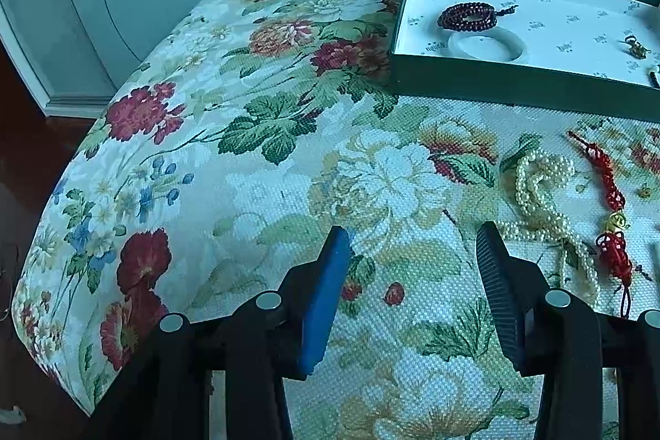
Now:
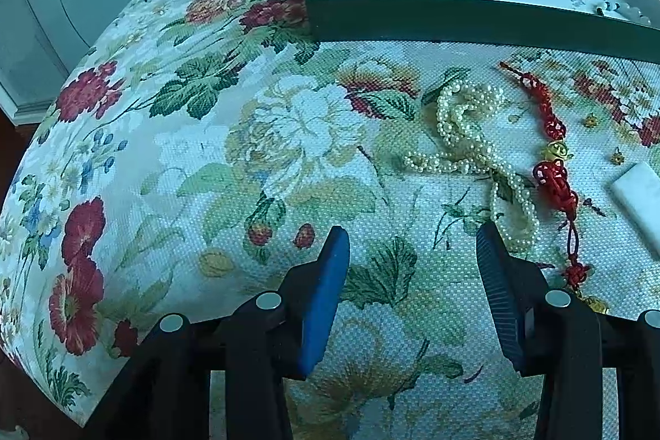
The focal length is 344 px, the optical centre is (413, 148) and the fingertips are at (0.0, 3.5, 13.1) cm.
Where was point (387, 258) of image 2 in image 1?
[471, 317]
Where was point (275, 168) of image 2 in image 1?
[363, 225]
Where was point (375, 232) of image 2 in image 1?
[460, 293]
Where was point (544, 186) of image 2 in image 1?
[605, 254]
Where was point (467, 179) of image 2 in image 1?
[541, 246]
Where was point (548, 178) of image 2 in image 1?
[610, 248]
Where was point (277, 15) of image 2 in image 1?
[350, 60]
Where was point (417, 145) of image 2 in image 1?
[497, 212]
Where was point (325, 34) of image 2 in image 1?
[404, 89]
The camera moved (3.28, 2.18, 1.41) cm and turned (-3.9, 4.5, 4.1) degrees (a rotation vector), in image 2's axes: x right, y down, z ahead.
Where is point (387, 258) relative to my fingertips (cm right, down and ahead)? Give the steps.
Match in image 1: (471, 317)
Lens distortion: too large to triangulate
Depth by eye ≈ 14.4 cm
Right of the camera ≈ -1.1 cm
Down from the camera ≈ 4.8 cm
Offset = (right, down, depth) - fingertips = (-1.1, 4.8, 14.4) - (0.0, 3.5, 13.1) = (-1.1, 1.3, 1.3) cm
Between the fingers? maybe
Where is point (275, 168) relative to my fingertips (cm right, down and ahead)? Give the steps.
Match in image 1: (363, 225)
Lens distortion: too large to triangulate
Depth by eye ≈ 16.9 cm
Right of the camera ≈ -7.2 cm
Down from the camera ≈ 1.0 cm
Offset = (right, down, depth) - fingertips = (-7.2, 1.0, 16.9) - (0.0, 3.5, 13.1) = (-7.2, -2.5, 3.8) cm
Between the fingers? no
